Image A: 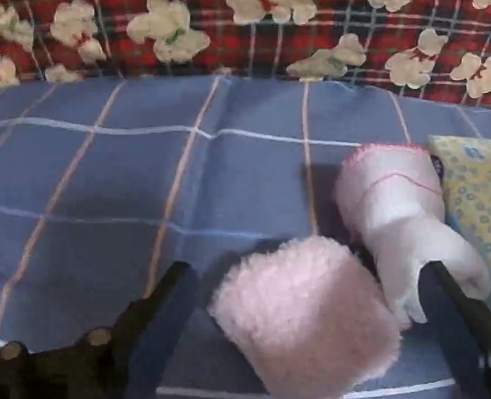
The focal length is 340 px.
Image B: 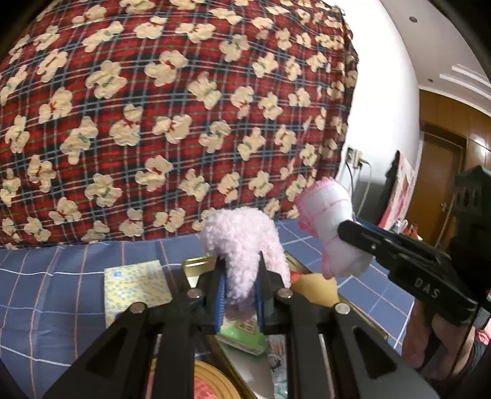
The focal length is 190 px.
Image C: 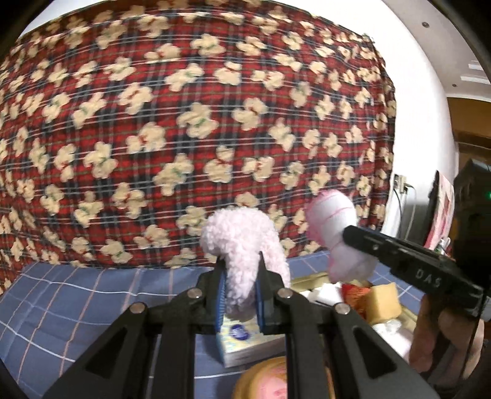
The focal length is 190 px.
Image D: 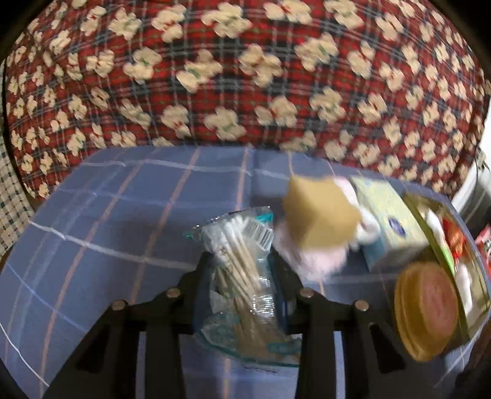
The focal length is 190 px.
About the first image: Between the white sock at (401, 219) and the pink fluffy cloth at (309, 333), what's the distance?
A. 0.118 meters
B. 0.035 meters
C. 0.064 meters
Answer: C
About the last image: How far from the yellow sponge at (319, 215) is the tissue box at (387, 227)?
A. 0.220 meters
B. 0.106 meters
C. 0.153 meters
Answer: B
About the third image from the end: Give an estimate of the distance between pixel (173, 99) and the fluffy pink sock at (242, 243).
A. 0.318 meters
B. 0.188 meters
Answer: A
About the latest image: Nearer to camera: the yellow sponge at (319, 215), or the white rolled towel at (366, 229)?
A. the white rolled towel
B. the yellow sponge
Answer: B
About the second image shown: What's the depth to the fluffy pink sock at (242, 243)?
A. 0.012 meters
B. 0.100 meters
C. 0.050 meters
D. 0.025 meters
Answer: B
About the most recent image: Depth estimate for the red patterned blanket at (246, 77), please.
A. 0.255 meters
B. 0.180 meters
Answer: A
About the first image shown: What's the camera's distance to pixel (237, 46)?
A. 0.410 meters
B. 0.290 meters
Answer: B
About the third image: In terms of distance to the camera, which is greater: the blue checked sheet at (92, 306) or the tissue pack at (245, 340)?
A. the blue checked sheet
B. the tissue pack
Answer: A
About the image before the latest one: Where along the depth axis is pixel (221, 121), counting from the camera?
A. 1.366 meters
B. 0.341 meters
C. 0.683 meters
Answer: B
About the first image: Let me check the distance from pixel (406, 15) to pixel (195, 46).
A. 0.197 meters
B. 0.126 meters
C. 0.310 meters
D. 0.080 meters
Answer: A
